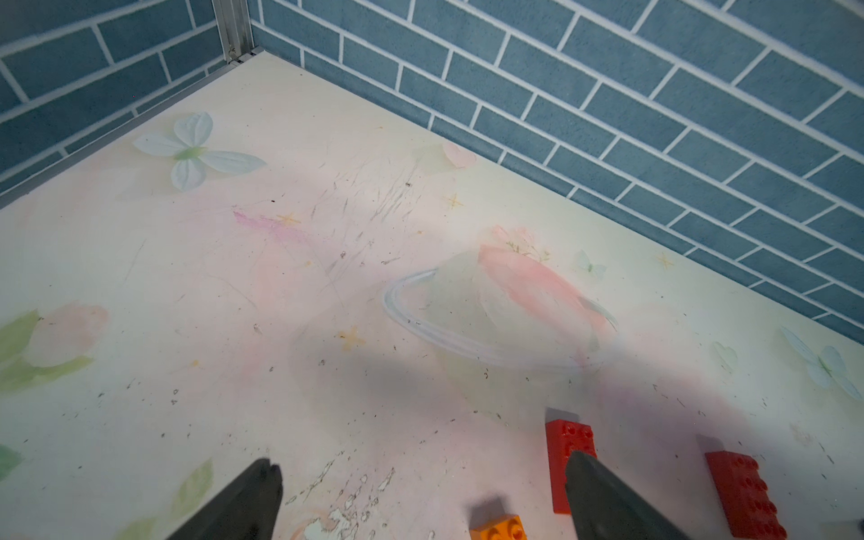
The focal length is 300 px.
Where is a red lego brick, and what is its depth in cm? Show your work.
Pixel: (742, 490)
Opposite edges: (722, 505), (767, 487)
Apparent span = sqrt((767 - 722)**2 + (505 - 487)**2) = 48 px
Actual span ~ 4.1 cm
Distance = focal length * actual span / apparent span = 300 * 4.1 / 48 = 25.6 cm
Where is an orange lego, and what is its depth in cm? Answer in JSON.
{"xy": [499, 524], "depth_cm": 20.6}
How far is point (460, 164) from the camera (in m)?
0.423
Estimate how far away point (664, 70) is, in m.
0.339
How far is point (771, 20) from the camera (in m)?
0.290
